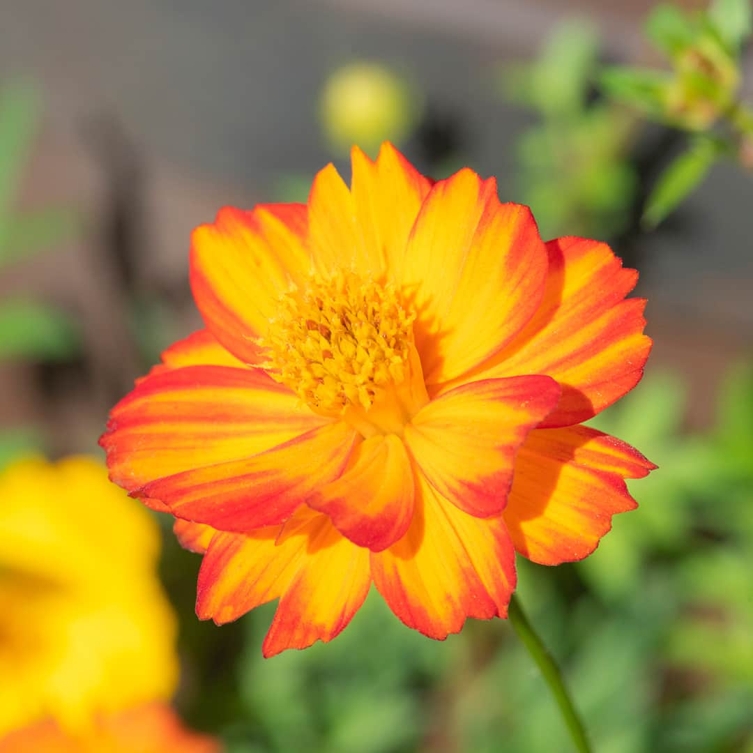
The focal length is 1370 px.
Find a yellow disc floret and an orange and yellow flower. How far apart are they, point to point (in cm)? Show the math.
Yellow disc floret: at (339, 341), depth ~ 13.6 cm
Orange and yellow flower: at (387, 404), depth ~ 13.5 cm
Difference across the image ~ 0.8 cm
Depth difference = 13.6 - 13.5 = 0.1 cm
Distance = sqrt(difference across the image**2 + depth difference**2) = sqrt(0.8**2 + 0.1**2) = 0.8 cm
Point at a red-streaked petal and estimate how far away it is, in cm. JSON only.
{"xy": [199, 422], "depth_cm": 13.5}
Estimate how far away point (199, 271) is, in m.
0.138
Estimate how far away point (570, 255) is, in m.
0.129
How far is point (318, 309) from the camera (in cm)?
13.6
